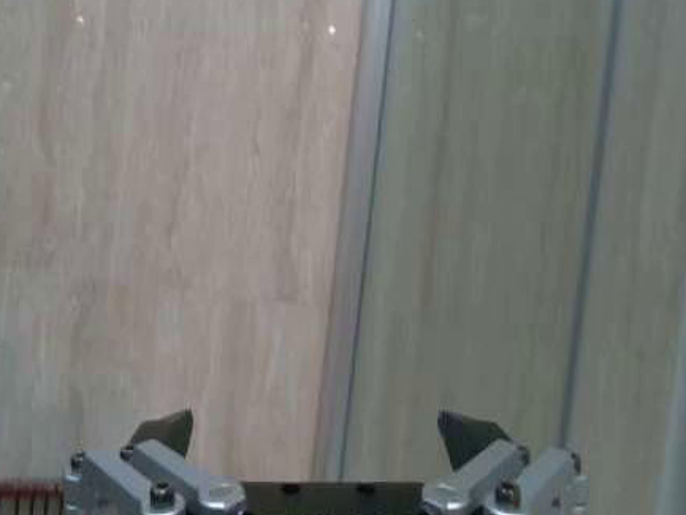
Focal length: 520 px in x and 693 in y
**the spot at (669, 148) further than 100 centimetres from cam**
no

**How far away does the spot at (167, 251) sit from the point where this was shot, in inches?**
26.1 inches

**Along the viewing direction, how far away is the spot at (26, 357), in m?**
0.596 metres

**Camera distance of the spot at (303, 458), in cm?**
76.3 centimetres

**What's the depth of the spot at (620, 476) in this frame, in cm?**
43.2 centimetres

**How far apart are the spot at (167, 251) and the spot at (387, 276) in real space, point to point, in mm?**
304 millimetres

